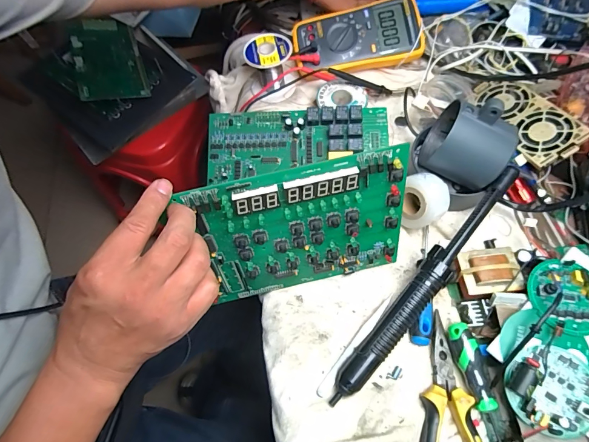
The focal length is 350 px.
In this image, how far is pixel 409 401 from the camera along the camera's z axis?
33.8 cm

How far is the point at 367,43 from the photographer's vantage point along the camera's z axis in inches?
19.34

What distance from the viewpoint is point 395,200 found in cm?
32.3

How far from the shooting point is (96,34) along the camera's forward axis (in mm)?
680

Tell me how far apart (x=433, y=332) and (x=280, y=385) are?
0.549ft

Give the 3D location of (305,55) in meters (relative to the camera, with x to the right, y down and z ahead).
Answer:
(0.015, -0.231, 0.489)

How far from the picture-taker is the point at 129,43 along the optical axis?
0.69 meters

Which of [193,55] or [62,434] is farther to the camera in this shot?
[193,55]

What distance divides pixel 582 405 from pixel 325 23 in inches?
20.29

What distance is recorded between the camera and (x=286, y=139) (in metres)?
0.44

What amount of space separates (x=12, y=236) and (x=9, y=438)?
16.5 cm

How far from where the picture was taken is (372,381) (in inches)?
13.86

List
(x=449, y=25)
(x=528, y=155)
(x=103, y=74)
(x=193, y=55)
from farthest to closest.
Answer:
(x=193, y=55)
(x=103, y=74)
(x=449, y=25)
(x=528, y=155)

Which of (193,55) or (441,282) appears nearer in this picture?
(441,282)

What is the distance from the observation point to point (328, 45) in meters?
0.49

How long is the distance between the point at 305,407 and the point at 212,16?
919mm

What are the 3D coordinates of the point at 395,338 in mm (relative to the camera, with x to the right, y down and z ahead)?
(99, 115, 342)

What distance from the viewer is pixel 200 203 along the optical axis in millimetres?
288

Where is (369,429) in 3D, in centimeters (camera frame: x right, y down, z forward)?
(7.0, 19.5, 32.6)

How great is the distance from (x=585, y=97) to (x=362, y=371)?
1.312ft

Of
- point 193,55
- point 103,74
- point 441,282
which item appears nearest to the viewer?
point 441,282

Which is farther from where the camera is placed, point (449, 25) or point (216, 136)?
point (449, 25)

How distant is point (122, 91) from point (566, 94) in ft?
2.23
